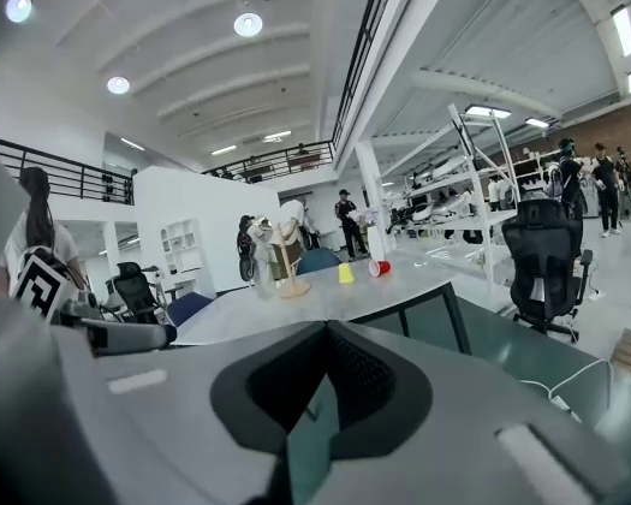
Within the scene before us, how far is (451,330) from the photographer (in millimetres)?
1164

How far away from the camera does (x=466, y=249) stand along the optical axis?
171.2 cm

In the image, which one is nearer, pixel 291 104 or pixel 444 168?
pixel 444 168

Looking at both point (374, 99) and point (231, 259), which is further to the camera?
point (231, 259)

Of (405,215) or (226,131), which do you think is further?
(226,131)

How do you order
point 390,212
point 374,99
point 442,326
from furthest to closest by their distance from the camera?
point 390,212, point 374,99, point 442,326

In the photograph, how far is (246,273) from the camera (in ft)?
10.772

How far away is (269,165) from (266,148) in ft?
9.272

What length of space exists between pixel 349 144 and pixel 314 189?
2738 mm

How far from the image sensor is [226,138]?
667.9 cm

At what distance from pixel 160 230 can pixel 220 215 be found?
63.16 inches

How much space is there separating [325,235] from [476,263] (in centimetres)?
511.1

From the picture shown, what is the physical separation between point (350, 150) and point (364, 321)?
3.764 metres

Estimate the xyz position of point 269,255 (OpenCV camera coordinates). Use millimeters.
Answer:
(-905, 66, 3578)

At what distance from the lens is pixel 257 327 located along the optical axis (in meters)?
0.589

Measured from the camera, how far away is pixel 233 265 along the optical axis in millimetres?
4120

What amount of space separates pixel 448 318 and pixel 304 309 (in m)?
1.398

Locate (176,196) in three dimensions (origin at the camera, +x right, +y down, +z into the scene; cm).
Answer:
(-338.4, -125.1, 370.1)

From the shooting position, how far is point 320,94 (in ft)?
14.477

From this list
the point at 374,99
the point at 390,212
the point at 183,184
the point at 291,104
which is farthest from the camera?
the point at 291,104

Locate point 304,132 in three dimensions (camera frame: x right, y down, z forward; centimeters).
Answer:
(-58.0, -551.9, 737.9)

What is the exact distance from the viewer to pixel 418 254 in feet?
8.084

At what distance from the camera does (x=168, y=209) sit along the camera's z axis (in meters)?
3.707
